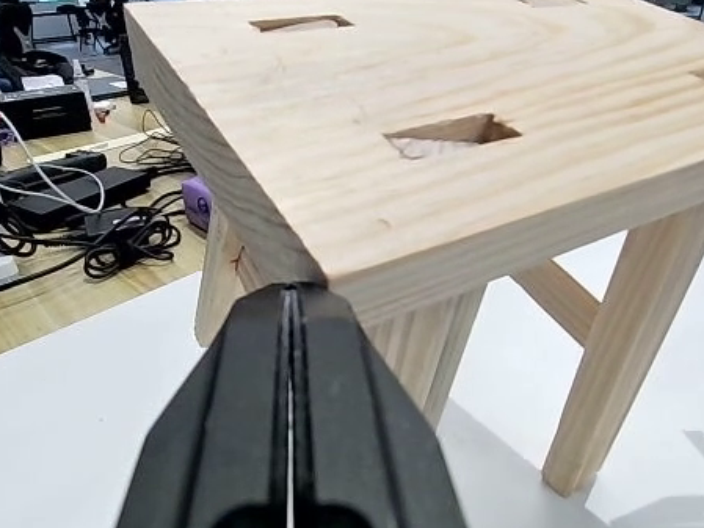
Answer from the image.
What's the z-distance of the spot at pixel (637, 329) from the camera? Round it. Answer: 24 centimetres
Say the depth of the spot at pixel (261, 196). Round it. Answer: 11 centimetres
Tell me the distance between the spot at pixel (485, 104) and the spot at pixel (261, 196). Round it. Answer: 8 centimetres
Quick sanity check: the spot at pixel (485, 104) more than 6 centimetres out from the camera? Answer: Yes
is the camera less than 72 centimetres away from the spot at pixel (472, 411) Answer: Yes
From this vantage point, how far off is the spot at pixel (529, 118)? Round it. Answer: 15 centimetres
